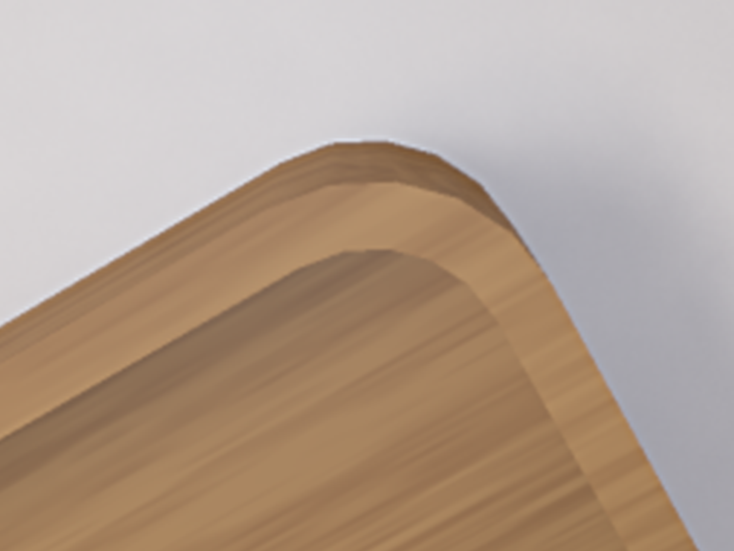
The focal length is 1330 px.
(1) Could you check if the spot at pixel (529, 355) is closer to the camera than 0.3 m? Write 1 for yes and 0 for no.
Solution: 1
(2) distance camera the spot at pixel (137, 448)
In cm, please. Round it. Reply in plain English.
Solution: The distance between the lens and the spot at pixel (137, 448) is 18 cm.
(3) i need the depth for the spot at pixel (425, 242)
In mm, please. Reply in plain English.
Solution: The spot at pixel (425, 242) lies at roughly 143 mm from the camera.
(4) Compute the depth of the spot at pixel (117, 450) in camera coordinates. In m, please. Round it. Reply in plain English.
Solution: Along the camera's viewing axis, the spot at pixel (117, 450) is 0.18 m out.
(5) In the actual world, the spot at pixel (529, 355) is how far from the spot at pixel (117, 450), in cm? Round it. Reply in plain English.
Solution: A string stretched from the spot at pixel (529, 355) to the spot at pixel (117, 450) would measure 6 cm.
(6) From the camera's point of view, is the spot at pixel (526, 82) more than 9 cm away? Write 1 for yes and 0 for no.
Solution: 1
